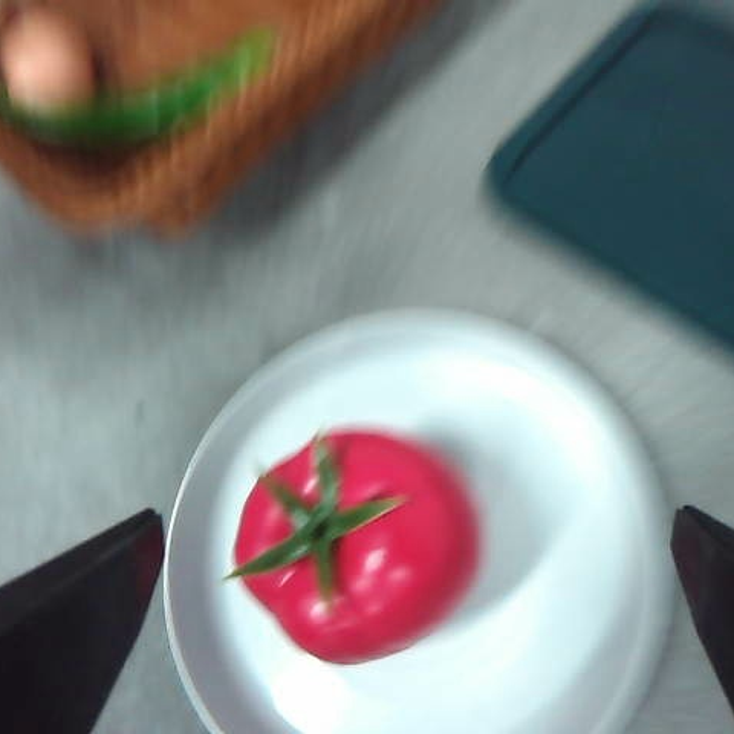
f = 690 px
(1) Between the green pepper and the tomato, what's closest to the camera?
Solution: the tomato
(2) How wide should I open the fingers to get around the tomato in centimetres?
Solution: 7.3 cm
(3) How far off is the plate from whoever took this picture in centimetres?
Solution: 24.2 cm
